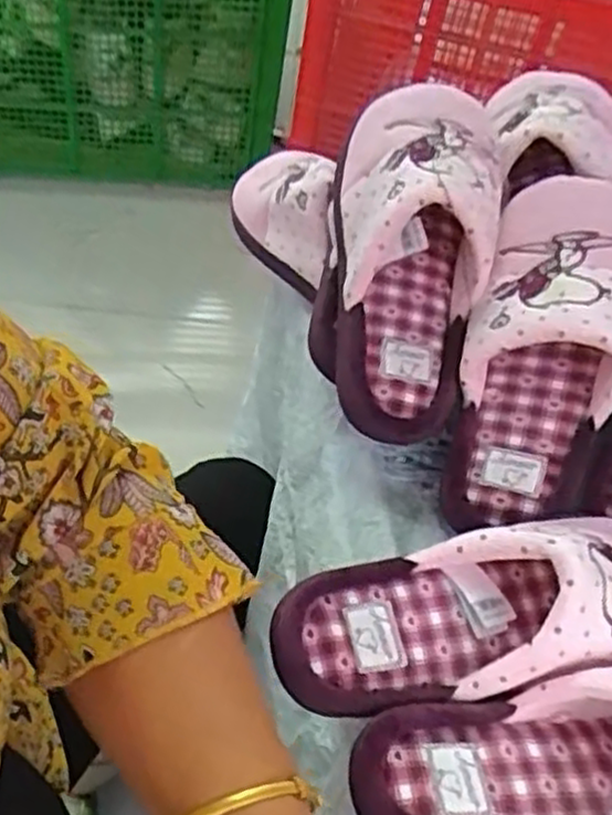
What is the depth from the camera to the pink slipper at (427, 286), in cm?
49.4
